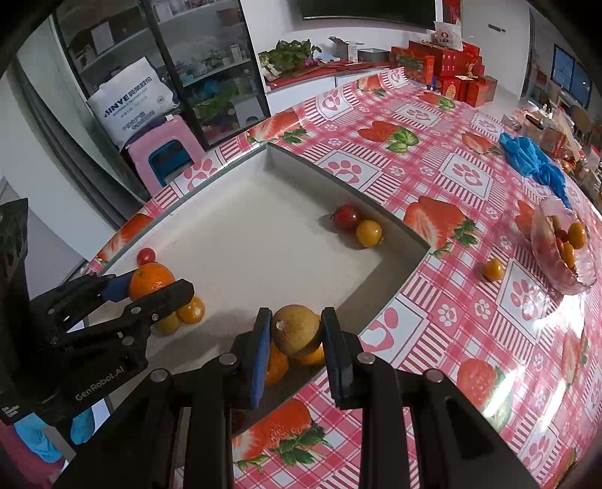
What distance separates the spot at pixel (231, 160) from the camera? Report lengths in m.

0.274 m from the camera.

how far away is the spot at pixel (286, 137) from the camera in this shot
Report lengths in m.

The spot at pixel (286, 137) sits about 0.298 m away.

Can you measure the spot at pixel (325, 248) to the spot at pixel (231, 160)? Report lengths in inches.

My estimate is 6.9 in.

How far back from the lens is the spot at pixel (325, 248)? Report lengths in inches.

Roughly 8.1 in.

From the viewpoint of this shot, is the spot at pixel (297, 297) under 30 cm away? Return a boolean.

True

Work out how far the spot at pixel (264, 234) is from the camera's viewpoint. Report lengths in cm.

Estimated at 22.3 cm.

